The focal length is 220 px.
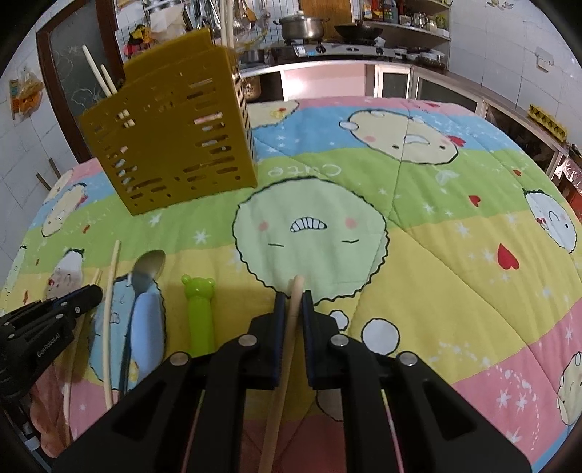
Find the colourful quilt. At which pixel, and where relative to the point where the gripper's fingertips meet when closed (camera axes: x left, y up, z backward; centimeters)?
(436, 254), offset (-10.1, 2.5, -0.4)

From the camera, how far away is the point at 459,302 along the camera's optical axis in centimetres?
11.0

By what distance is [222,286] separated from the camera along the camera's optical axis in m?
0.140

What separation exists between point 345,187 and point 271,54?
1408 mm

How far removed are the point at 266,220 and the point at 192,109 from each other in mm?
108

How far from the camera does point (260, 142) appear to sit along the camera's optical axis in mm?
257

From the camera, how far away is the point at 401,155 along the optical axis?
0.677 ft

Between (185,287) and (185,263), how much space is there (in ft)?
0.085

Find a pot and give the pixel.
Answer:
(301, 28)

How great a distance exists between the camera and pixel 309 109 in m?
0.297

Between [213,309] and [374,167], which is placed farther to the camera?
[374,167]

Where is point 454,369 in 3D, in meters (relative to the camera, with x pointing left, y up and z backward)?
(-0.092, -0.074, -0.085)

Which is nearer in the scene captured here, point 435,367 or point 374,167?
point 435,367

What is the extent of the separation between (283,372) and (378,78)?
1.445 meters

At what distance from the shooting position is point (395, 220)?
0.158 meters

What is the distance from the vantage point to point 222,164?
0.182 m

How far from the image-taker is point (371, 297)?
4.91 inches

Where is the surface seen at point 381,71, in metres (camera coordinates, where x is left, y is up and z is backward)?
(-0.525, 0.984, -0.967)

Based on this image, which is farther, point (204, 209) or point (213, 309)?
point (204, 209)
